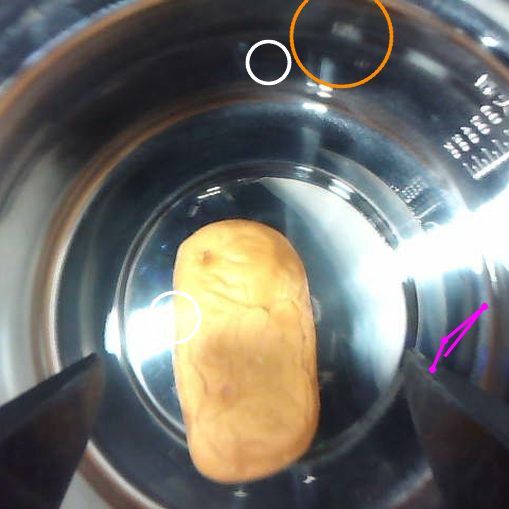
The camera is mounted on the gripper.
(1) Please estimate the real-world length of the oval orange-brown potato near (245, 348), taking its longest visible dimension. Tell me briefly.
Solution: The longest visible dimension of the oval orange-brown potato near (245, 348) is 8.5 centimeters.
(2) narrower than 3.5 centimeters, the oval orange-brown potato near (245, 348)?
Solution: No.
